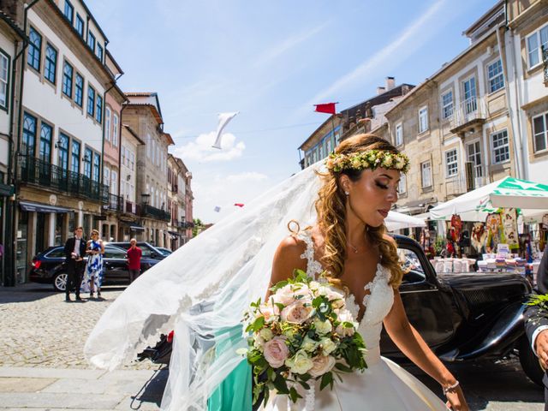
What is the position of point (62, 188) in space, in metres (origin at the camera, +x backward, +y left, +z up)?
(-19.81, 10.42, 0.82)

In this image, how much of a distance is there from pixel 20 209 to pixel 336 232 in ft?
58.1

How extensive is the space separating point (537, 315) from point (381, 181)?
901 mm

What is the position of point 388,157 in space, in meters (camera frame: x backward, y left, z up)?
(-1.95, -0.56, 0.24)

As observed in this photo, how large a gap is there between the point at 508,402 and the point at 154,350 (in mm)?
3667

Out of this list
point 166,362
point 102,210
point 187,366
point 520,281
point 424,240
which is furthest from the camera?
point 102,210

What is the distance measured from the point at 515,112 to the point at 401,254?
17.8 metres

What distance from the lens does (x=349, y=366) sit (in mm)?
1582

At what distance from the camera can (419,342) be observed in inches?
82.1

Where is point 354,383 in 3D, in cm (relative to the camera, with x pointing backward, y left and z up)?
(-174, -35, -77)

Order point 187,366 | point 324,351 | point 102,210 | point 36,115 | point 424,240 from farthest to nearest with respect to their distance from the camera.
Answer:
point 102,210
point 36,115
point 424,240
point 187,366
point 324,351

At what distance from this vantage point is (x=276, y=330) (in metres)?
1.50

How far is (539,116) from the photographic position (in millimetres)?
16078

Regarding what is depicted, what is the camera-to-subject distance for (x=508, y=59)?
17.2 m

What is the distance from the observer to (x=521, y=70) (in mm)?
16609

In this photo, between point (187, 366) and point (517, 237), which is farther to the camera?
point (517, 237)

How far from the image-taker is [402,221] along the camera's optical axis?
11.3 m

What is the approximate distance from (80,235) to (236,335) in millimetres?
10465

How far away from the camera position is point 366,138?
6.87 feet

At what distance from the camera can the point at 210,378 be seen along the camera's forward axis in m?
2.25

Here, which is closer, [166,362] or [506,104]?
[166,362]

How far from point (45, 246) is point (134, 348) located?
61.4 ft
